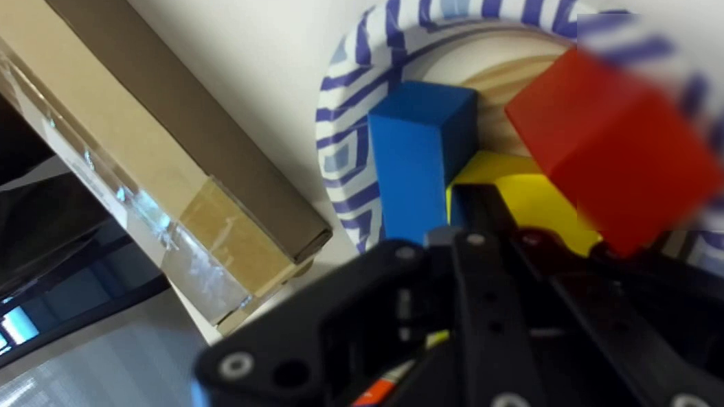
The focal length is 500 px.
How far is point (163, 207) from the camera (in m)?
0.251
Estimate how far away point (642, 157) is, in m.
0.112
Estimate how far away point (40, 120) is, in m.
0.306
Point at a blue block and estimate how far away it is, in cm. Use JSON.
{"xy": [413, 169], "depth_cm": 17.9}
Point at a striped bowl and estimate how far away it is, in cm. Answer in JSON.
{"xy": [343, 119], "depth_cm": 18.7}
